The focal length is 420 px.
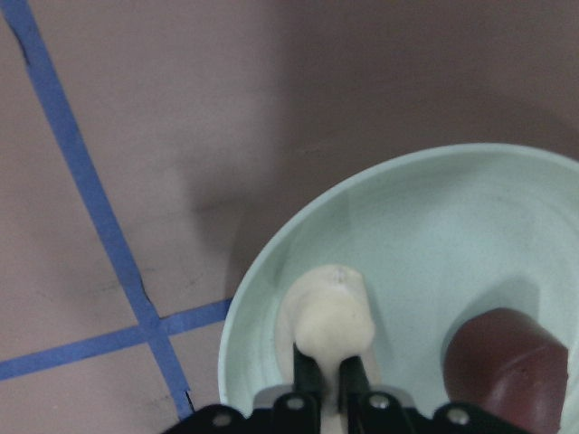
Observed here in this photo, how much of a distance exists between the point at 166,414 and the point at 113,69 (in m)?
0.166

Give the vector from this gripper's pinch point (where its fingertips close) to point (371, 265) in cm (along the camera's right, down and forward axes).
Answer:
(2.3, -3.7, 2.6)

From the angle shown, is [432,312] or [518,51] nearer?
[518,51]

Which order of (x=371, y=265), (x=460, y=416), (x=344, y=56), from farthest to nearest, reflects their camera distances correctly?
(x=371, y=265)
(x=344, y=56)
(x=460, y=416)

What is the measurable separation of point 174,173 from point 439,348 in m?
0.149

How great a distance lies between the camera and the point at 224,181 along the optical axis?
0.572 feet

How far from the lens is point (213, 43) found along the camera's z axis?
0.158 m

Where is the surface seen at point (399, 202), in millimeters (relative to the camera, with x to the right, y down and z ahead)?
(45, -6, 176)

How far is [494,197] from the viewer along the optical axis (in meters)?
0.178

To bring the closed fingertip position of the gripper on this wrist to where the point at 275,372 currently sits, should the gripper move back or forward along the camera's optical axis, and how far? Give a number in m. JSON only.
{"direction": "forward", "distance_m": 0.037}

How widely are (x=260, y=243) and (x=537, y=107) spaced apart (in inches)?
5.10

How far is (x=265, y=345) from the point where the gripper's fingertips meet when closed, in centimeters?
3.9

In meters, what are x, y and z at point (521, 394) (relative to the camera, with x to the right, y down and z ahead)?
(0.091, 0.071, 0.167)

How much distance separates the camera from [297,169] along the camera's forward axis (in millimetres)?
174

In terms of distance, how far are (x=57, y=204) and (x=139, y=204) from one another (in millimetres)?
34

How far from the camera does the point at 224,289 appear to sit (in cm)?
19.0

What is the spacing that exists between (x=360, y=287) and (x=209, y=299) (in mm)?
71

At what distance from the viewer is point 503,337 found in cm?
17.8

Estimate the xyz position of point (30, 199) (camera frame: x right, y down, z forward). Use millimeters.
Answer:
(-109, -7, 173)

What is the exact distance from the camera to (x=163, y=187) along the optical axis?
174 mm

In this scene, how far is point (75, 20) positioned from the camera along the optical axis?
0.152 meters

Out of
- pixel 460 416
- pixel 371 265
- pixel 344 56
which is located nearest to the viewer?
pixel 460 416

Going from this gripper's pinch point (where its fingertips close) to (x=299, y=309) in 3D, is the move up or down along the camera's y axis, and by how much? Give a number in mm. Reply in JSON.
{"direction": "up", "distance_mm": 24}

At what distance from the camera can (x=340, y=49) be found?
0.527 ft

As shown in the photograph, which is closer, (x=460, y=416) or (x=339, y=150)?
(x=460, y=416)

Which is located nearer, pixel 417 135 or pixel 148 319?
pixel 417 135

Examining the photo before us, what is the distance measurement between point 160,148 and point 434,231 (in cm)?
12.1
